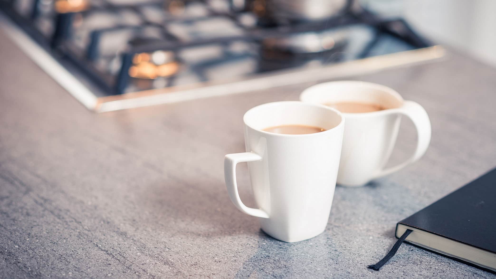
Tell me the distance from the camera to the tall white mug located at column 289, row 168.
[a] 98.5 cm
[b] 54.3 cm
[b]

Could you estimate how far the notebook ribbon bookmark located at column 391, row 252 is from the camera?
[a] 8.7 cm
[b] 56.7 cm
[c] 16.2 cm
[d] 30.3 cm
[b]

The mug rim located at column 353, row 83 — depth?
[a] 39.3 cm
[b] 67.1 cm
[c] 114.5 cm
[b]

